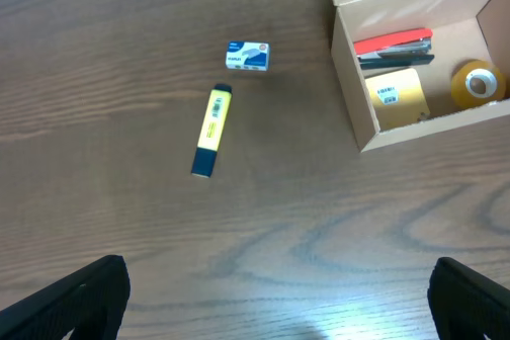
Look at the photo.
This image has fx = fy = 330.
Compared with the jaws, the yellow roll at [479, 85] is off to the right.
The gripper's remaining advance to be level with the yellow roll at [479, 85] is 30.6 cm.
